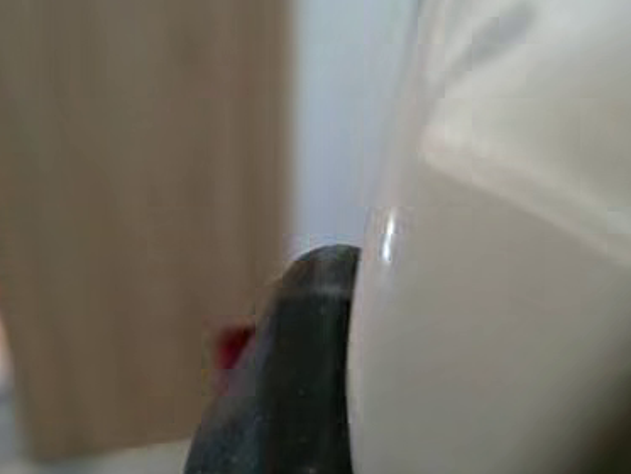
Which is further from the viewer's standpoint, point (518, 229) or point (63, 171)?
point (63, 171)

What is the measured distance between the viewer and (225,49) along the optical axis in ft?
3.006

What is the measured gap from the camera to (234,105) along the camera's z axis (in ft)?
3.103

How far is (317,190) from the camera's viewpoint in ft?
2.657

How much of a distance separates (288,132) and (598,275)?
0.903 m

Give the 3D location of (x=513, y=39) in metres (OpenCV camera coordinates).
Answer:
(0.018, -0.018, 0.064)

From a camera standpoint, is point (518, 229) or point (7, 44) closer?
point (518, 229)

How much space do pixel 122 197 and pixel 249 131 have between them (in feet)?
0.650

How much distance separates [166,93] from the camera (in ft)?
3.043

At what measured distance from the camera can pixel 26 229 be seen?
0.973 metres

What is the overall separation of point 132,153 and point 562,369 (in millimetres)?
939

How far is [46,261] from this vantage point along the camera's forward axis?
0.999 meters

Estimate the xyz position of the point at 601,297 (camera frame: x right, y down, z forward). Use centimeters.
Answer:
(2.5, 0.5, 5.9)

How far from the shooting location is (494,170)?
63 millimetres

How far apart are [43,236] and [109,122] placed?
7.47 inches

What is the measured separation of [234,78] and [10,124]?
0.951ft

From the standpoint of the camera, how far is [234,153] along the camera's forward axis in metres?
0.976

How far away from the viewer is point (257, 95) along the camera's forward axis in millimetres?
944

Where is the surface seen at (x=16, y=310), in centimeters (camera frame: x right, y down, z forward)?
(-43.3, 10.8, 102.4)

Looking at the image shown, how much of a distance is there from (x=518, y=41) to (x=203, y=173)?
937 millimetres
